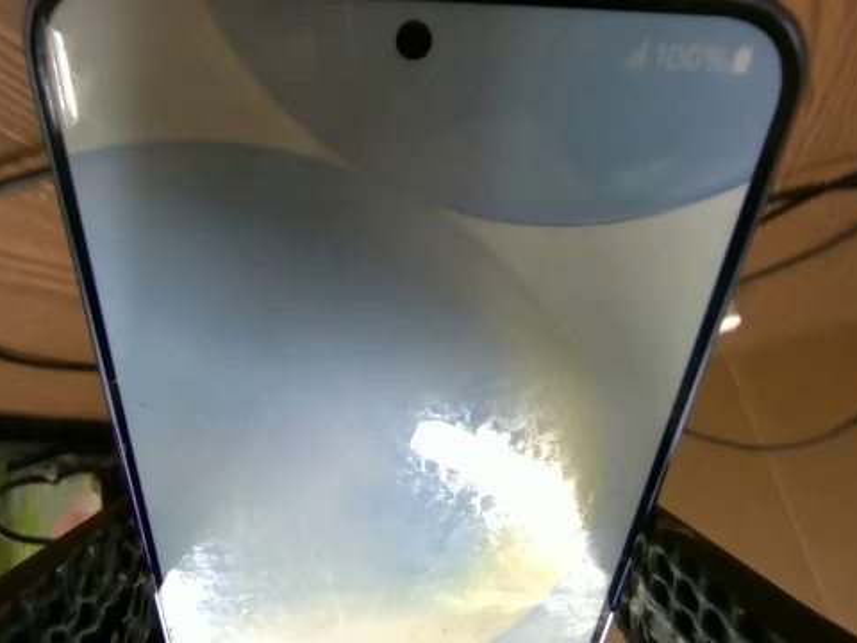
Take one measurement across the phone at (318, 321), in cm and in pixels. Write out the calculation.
Actual size ≈ 7.6 cm
Edge pixels: (90, 321), (718, 321)
Size in the image = 718 - 90 = 628 px
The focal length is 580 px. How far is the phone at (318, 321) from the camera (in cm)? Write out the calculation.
Distance = focal length × actual size / size in the image = 580 × 7.6 / 628 = 7.0 cm
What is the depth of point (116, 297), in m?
0.07
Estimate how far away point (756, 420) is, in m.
0.81
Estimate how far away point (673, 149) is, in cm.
6.0
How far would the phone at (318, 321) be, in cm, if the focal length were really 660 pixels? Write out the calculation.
Distance = focal length × actual size / size in the image = 660 × 7.6 / 628 = 8.0 cm
